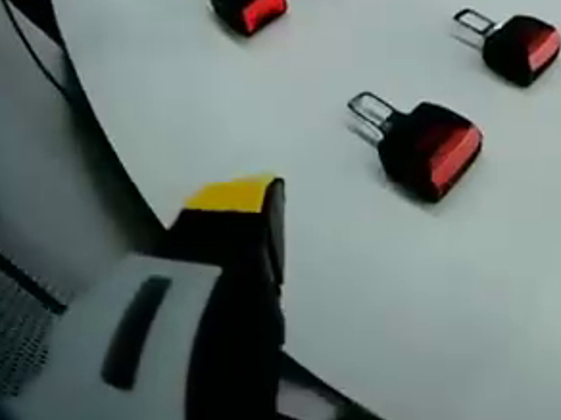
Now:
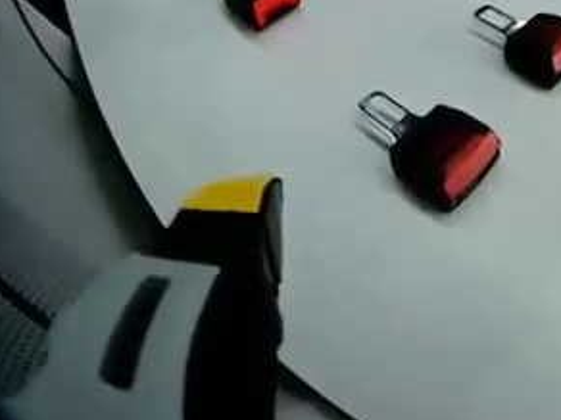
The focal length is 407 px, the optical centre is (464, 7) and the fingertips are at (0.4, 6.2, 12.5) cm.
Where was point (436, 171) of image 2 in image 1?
[422, 165]
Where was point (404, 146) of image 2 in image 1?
[391, 142]
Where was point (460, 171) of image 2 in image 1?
[444, 164]
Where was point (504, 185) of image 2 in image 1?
[488, 178]
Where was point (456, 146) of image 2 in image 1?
[440, 141]
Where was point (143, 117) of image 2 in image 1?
[135, 124]
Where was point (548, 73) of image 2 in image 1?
[525, 72]
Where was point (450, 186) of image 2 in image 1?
[436, 179]
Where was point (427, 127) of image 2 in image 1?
[412, 124]
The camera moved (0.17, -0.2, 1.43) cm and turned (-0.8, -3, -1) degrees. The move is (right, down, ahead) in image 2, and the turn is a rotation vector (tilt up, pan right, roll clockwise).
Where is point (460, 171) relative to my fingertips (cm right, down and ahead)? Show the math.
Same point in image 1: (444, 164)
Lens distortion: too large to triangulate
Depth ≈ 19.5 cm
Right of the camera ≈ -0.2 cm
Down from the camera ≈ 8.4 cm
From the fingertips = (right, down, depth) - fingertips = (-0.2, 8.4, 19.5) - (0.4, 6.2, 12.5) = (-0.6, 2.2, 7.0) cm
Would closing now pinch that exact spot? no
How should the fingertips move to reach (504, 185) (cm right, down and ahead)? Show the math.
Same point in image 1: (488, 178)
Lens distortion: too large to triangulate
Depth ≈ 21.3 cm
Right of the camera ≈ 2.3 cm
Down from the camera ≈ 10.0 cm
From the fingertips = (right, down, depth) - fingertips = (2.3, 10.0, 21.3) - (0.4, 6.2, 12.5) = (1.9, 3.8, 8.8) cm
Would closing now pinch that exact spot? no
